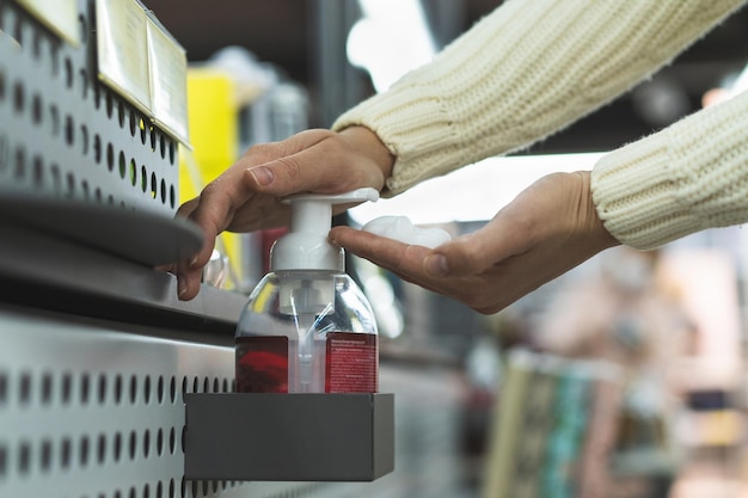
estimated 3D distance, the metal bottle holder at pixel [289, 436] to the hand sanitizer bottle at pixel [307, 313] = 6.2 cm
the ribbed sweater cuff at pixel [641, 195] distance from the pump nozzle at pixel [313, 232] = 19.5 cm
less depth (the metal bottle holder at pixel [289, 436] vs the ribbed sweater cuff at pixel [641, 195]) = the metal bottle holder
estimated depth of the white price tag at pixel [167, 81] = 80.5 cm
